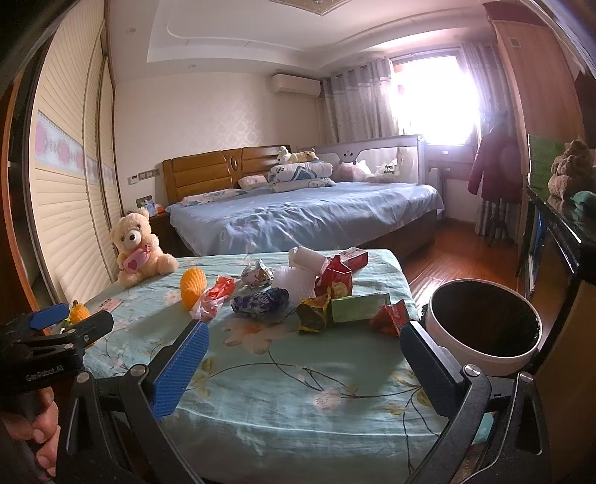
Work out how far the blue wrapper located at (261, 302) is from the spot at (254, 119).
10.2 ft.

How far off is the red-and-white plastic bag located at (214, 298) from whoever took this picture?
1.2 ft.

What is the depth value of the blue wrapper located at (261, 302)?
1.1 ft.

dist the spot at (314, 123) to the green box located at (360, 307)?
12.2 ft.

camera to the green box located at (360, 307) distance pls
1.0 ft.

